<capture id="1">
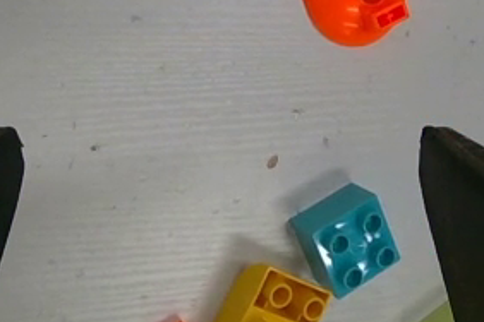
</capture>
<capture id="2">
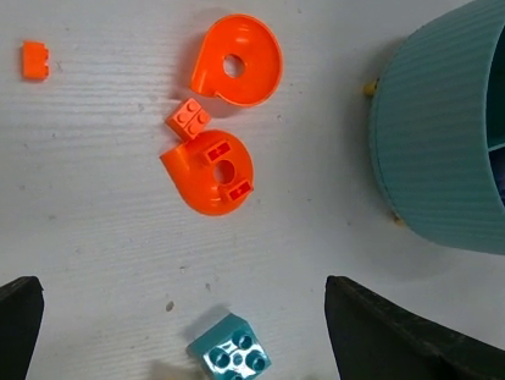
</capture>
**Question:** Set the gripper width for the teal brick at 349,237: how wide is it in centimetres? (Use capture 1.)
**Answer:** Roughly 3.6 centimetres.

